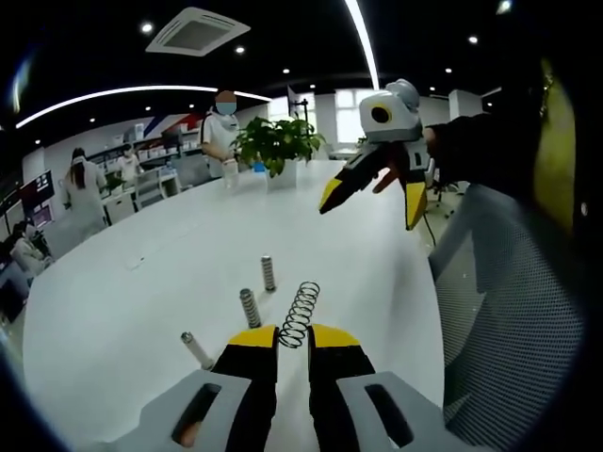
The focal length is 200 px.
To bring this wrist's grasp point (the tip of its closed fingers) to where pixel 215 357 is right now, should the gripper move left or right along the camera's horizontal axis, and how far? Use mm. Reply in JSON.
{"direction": "left", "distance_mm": 95}

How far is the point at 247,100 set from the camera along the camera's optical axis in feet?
15.650

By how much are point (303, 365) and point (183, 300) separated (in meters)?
0.206

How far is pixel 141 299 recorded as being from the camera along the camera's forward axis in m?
0.254

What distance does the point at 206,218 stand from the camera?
1.921 feet

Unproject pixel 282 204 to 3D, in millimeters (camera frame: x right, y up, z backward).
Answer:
(-47, 95, -641)

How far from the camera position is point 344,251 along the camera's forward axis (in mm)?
363

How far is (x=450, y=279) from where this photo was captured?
0.248m

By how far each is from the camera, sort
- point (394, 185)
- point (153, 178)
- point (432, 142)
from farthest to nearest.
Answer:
1. point (153, 178)
2. point (394, 185)
3. point (432, 142)

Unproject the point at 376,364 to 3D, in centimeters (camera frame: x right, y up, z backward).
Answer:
(8.2, -13.5, -16.1)

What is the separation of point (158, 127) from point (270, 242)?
5.564 metres

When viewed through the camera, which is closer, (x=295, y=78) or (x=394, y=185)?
(x=394, y=185)

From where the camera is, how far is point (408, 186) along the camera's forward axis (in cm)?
17.6

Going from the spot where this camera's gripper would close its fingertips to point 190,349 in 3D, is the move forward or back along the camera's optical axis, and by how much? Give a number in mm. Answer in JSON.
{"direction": "forward", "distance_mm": 28}

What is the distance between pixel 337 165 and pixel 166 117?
200.85 inches

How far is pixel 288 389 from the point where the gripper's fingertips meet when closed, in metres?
0.095

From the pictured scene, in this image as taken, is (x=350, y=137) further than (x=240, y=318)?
Yes

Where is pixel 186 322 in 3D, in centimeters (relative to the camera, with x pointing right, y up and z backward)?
(-15.1, -12.1, -22.3)

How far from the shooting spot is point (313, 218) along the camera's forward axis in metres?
0.514

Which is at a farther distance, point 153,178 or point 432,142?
point 153,178

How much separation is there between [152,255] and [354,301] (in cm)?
45.4

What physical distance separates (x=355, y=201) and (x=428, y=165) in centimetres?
45.5

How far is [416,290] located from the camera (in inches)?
9.80

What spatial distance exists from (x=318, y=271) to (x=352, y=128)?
193.09 inches

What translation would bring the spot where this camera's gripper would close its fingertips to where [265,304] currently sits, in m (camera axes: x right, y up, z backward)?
(-0.046, -0.037, -0.142)

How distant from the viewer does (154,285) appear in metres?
0.292

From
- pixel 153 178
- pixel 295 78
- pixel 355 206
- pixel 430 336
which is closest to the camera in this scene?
pixel 430 336
